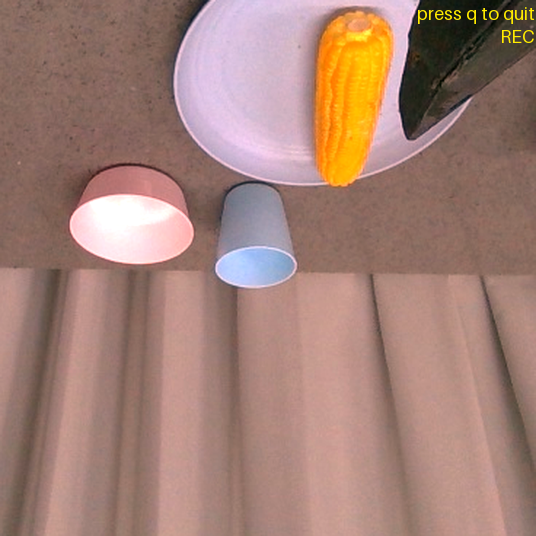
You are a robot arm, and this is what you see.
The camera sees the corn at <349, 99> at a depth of 40.5 cm.
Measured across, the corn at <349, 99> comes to 4.8 cm.
